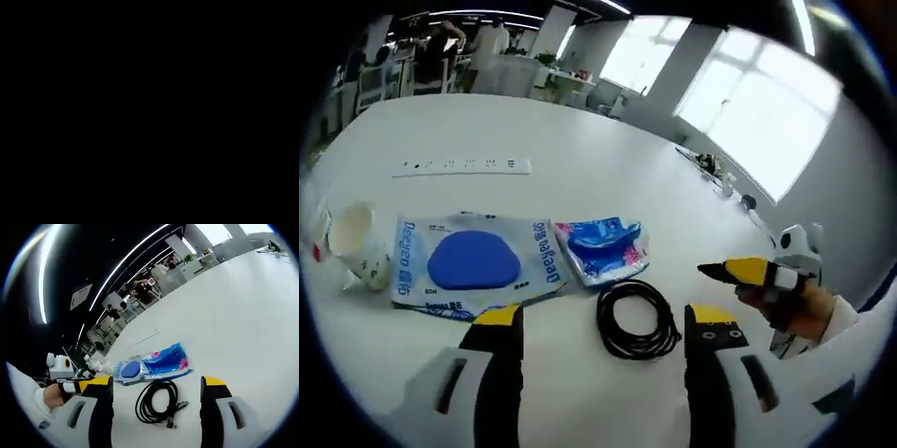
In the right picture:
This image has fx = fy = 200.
the white table located at 579,140 observed depth (millimetres)	562
the flat plastic pack located at 474,268 observed depth (millimetres)	176
the long white power strip located at 466,166 observed depth (millimetres)	288
the crinkly blue tissue packet located at 603,247 observed depth (millimetres)	261
the surface at 683,226 observed depth (millimetres)	466
